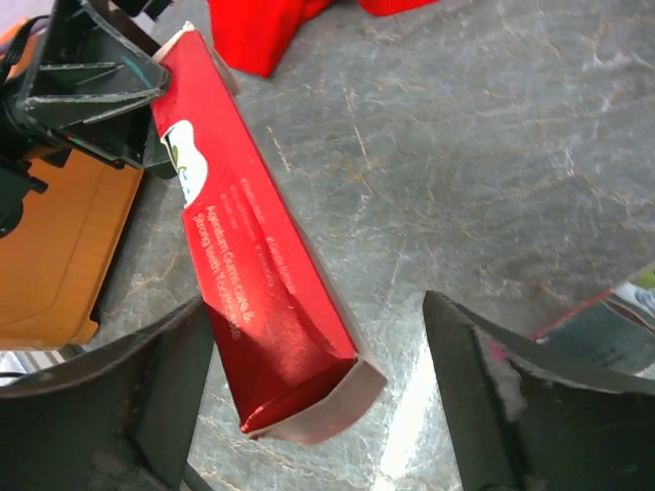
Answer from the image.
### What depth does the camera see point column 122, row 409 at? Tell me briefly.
Point column 122, row 409 sits 80 mm from the camera.

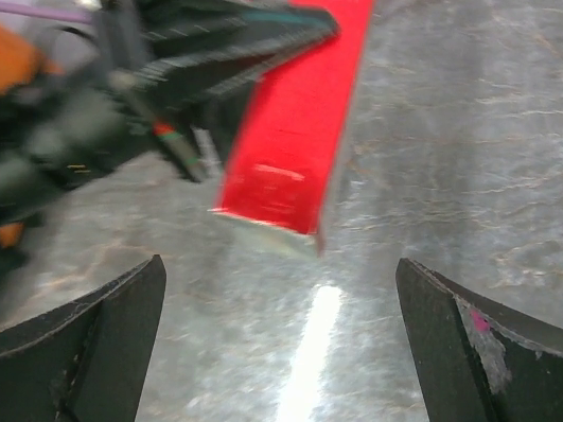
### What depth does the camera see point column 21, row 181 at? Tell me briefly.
Point column 21, row 181 sits 207 mm from the camera.

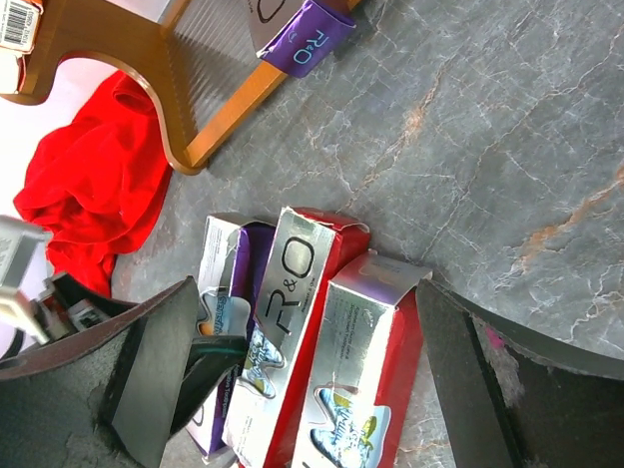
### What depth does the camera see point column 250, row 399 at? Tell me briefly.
Point column 250, row 399 sits 272 mm from the camera.

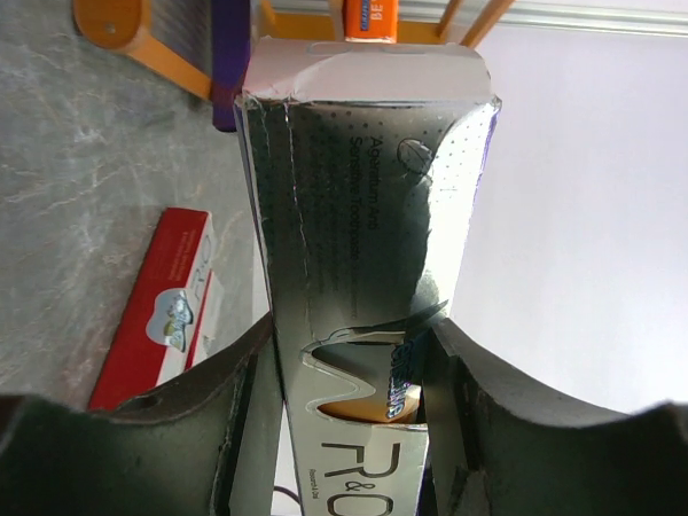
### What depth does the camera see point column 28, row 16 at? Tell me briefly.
Point column 28, row 16 sits 238 mm from the camera.

